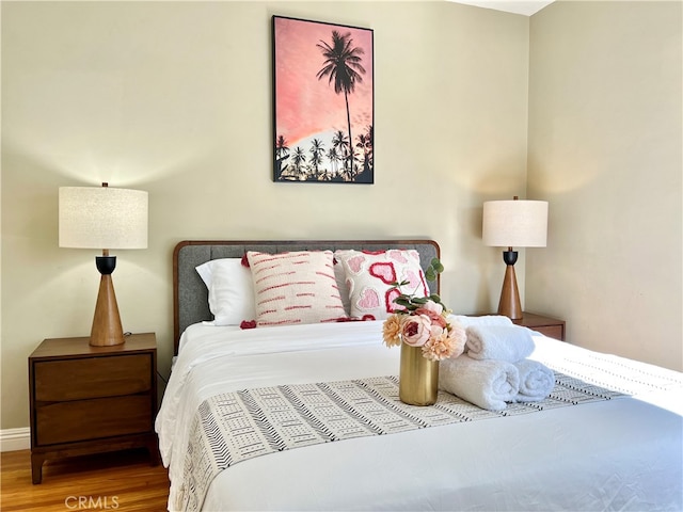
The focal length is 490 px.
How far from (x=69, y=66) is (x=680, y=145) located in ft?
10.7

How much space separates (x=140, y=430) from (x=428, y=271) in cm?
179

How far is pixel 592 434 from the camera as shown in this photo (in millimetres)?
1171

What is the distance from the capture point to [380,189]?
3246 mm

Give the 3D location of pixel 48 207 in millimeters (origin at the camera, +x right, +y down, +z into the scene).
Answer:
(-1582, -262, 2631)

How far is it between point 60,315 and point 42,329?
12 cm

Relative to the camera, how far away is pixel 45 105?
261 centimetres

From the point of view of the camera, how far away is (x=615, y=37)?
2881 millimetres

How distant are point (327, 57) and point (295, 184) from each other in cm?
83

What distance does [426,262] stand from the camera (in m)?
3.23

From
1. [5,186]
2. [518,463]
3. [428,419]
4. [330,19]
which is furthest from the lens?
[330,19]

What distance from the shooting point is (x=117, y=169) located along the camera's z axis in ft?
8.96

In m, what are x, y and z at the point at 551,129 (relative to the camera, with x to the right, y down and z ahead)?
(1.46, -0.88, 3.40)

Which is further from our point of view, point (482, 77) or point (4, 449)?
point (482, 77)

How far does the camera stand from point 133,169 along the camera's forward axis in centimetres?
276

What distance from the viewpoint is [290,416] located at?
1.27 meters

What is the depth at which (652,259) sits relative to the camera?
266 centimetres

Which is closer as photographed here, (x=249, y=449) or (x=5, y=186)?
(x=249, y=449)

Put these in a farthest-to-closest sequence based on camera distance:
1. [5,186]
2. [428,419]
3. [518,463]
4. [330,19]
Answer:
[330,19]
[5,186]
[428,419]
[518,463]

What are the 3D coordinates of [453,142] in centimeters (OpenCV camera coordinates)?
(79, -80, 343)

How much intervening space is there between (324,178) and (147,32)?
1302 millimetres

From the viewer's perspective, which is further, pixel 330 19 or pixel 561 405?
pixel 330 19

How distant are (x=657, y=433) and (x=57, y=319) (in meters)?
2.75
